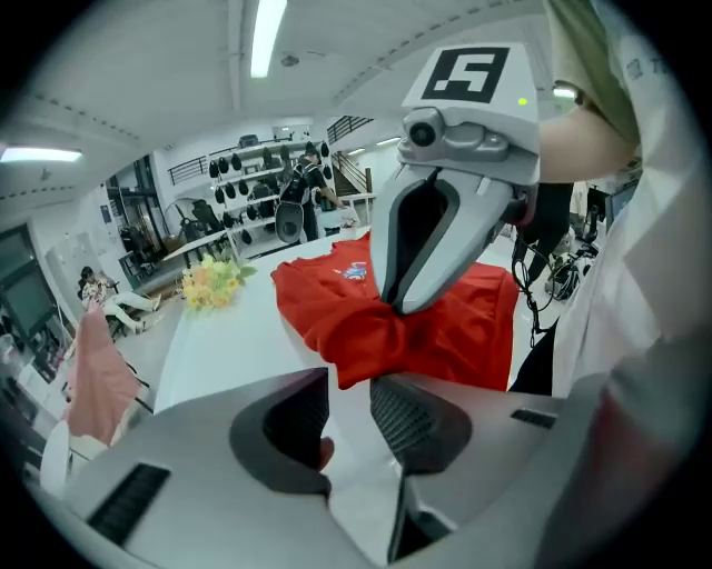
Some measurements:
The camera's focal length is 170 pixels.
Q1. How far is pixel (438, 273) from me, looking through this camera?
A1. 10.5 cm.

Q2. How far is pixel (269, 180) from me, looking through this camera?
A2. 234.2 cm.

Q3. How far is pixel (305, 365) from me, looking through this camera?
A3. 20.0 cm.

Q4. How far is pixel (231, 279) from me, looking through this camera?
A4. 32.2 cm.

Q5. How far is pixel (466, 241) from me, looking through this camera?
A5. 10.1 cm.

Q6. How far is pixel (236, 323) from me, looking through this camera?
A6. 27.1 cm.

